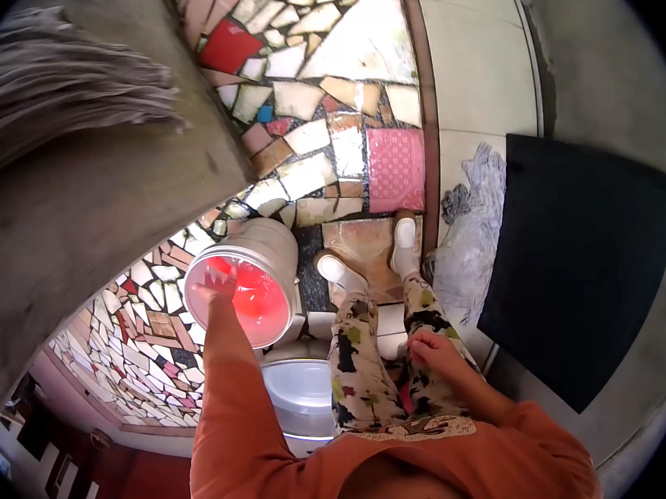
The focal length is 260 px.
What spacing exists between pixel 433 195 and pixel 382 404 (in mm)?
653

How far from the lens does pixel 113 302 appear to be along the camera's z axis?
3.399 feet

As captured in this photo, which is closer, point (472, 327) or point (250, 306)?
point (250, 306)

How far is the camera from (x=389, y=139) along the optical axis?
0.804m

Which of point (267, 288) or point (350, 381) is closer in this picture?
point (350, 381)

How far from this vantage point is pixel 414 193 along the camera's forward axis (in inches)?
34.53

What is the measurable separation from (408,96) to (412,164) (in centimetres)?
24.5

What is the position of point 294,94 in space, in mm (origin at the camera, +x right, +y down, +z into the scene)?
(-123, -517, 733)

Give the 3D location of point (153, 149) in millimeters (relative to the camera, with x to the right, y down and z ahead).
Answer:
(-218, -123, 240)

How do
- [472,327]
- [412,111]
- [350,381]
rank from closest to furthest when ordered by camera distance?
[350,381], [412,111], [472,327]

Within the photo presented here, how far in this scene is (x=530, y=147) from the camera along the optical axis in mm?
646

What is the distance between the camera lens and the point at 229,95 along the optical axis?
2.340 ft

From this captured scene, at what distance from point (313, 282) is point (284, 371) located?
52.7 cm

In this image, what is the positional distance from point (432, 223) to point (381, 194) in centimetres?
20.9

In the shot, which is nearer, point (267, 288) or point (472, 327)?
point (267, 288)

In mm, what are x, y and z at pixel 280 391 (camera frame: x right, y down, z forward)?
(-272, 759, 1194)

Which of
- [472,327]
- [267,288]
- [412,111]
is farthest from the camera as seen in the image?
[472,327]

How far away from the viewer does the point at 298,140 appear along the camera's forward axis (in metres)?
0.798

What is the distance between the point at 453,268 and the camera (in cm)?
87.1

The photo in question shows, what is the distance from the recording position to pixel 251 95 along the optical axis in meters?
0.731

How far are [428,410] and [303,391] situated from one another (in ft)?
2.767

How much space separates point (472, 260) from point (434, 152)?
1.377 feet

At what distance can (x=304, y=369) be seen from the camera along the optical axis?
1.112 m
